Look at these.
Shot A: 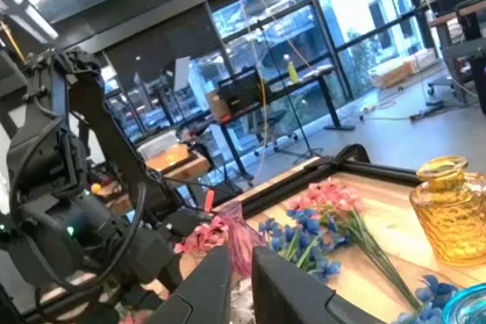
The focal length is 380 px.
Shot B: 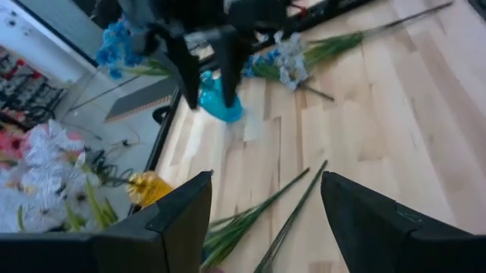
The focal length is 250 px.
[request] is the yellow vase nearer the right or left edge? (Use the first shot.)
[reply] Right.
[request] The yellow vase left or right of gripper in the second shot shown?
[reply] Left.
